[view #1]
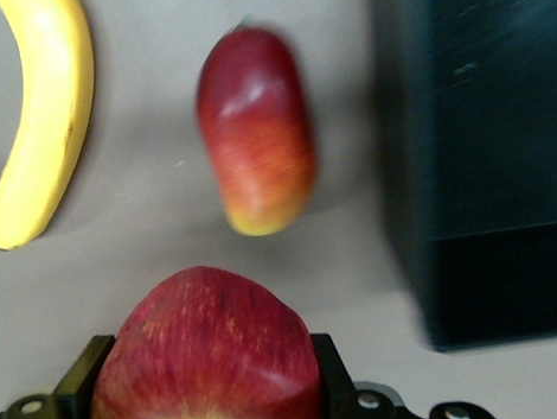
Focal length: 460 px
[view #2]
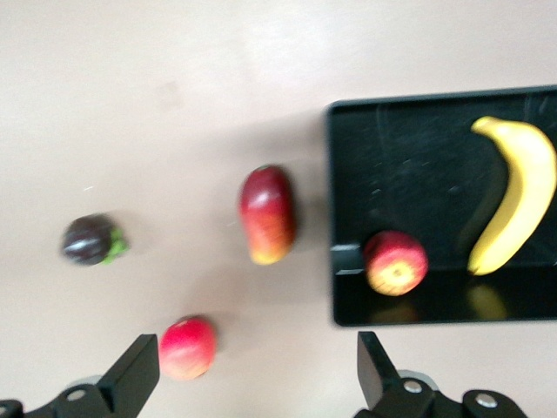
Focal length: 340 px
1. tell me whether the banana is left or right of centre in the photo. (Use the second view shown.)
right
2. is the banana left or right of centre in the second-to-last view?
left
